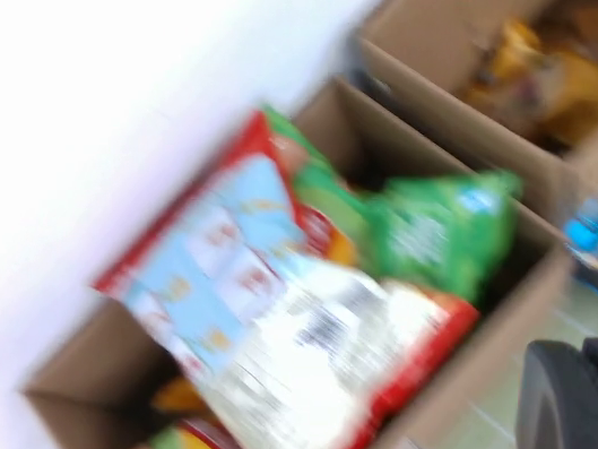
> What is the distance between the camera and pixel 283,309 in inches? Round it. Number only.
15
> Estimate how far from the lens pixel 96,138 is. I need it in inches. Round it. Number only.
15
> Work out whether pixel 258,212 or pixel 29,79 is the more distant one.
pixel 258,212
> Guess how far pixel 6,18 is from the lens. I need it in inches. Round it. Number only.
12
> Pixel 121,414 — depth in inches? Round it. Number only.
21
> Estimate depth: pixel 11,89. I need it in inches. Round it. Number only.
13
> Distance between pixel 258,212 and pixel 96,138 please
I need it in inches. Round it. Number only.
4
